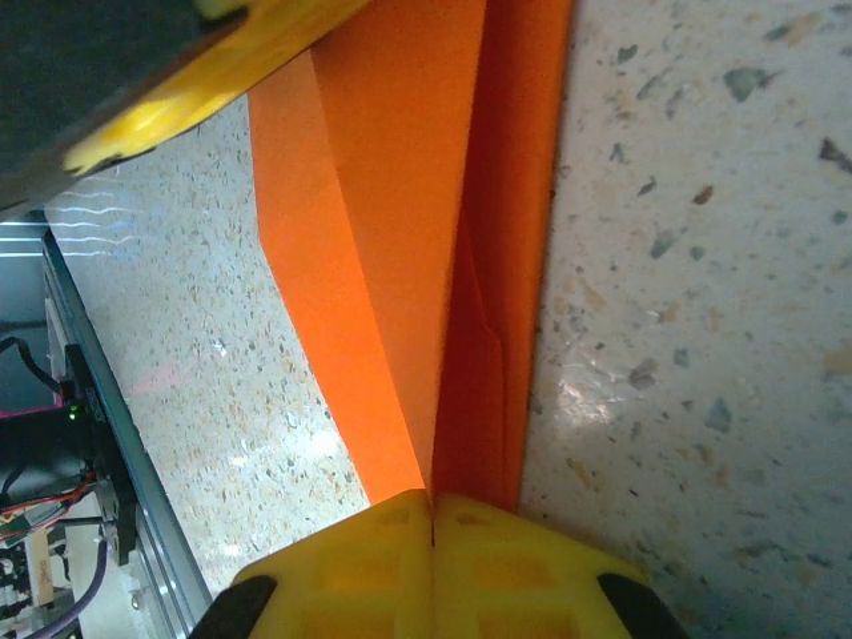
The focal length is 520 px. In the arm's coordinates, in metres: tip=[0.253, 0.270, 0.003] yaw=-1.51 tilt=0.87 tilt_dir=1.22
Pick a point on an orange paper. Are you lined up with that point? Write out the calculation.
Orange paper: pixel (404, 139)
Where the gripper would land, going straight down: (454, 509)
Offset right in the picture ≈ -0.010 m
Offset up in the picture ≈ 0.068 m
Picture right, in the arm's axes = (cos(yaw), sin(yaw)) = (cos(-1.51), sin(-1.51)) = (0.061, -0.998)
Picture up, in the arm's axes = (-sin(yaw), cos(yaw)) = (0.998, 0.061)
Move = offset right × picture right + offset up × picture up = -0.010 × (0.061, -0.998) + 0.068 × (0.998, 0.061) = (0.067, 0.014) m
Goal = tip + move = (0.253, 0.270) + (0.067, 0.014) = (0.320, 0.284) m
Length of the move = √(0.067² + 0.014²) = 0.068 m
Lined up (within 0.02 m)? 0.068 ≥ 0.02, so no
